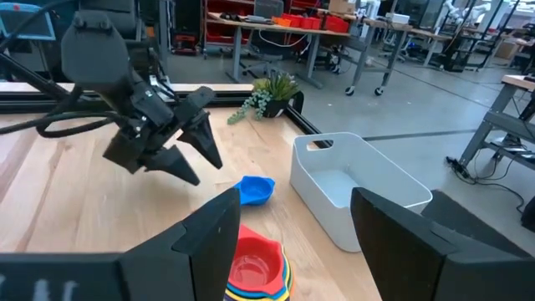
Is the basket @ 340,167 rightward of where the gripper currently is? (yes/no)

yes

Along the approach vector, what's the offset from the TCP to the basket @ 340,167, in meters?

0.383

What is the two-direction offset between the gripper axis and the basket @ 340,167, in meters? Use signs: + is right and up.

(0.128, -0.155)

